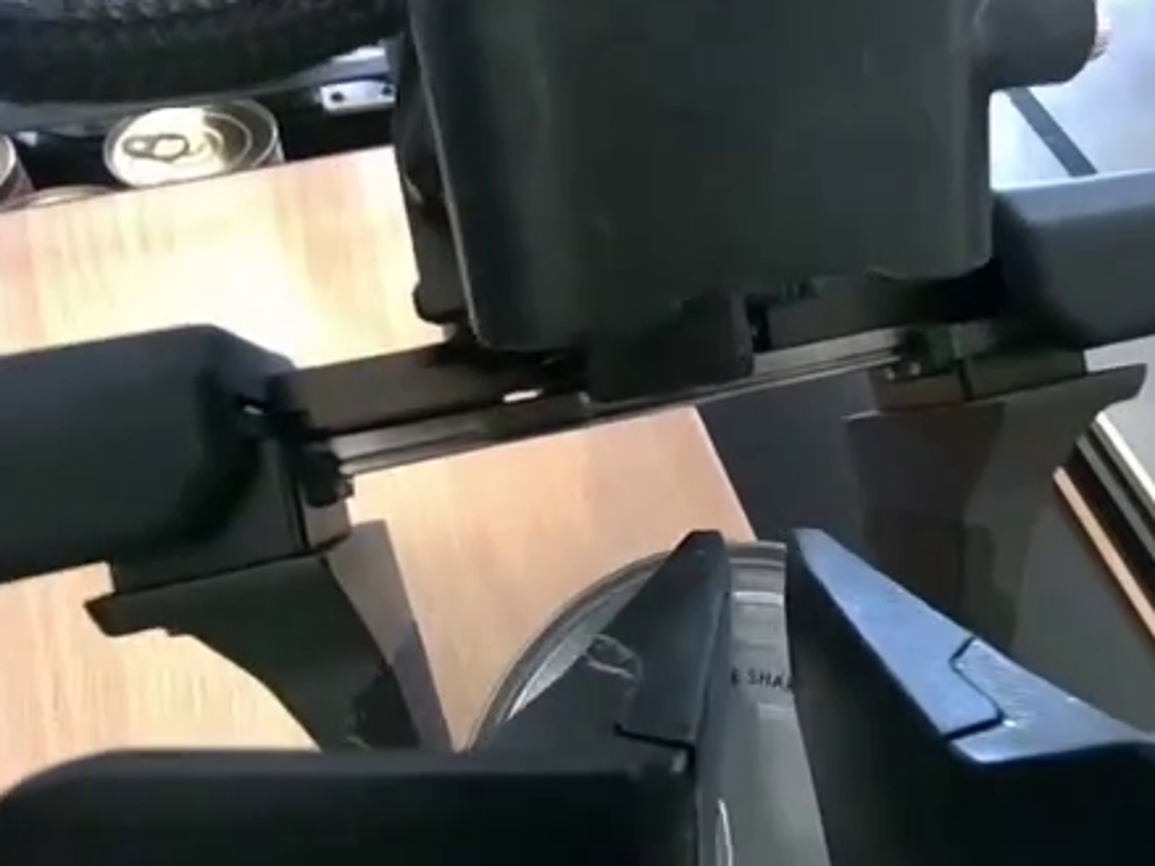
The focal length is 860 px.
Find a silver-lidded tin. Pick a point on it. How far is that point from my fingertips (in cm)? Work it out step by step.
Where the fingertips would meet: pixel (775, 582), depth ≈ 10.9 cm
Silver-lidded tin: pixel (188, 143), depth ≈ 46.3 cm
Forward = object depth - fingertip depth = 46.3 - 10.9 = 35.4 cm
Right of the fingertips ≈ -28.5 cm
Down from the fingertips ≈ -17.8 cm
Straight-line distance = √(forward² + right² + down²) = √(35.4² + (-28.5)² + (-17.8)²) = 48.8 cm
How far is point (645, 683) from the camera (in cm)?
6.6
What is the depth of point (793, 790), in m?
0.140
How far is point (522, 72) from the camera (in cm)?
6.8
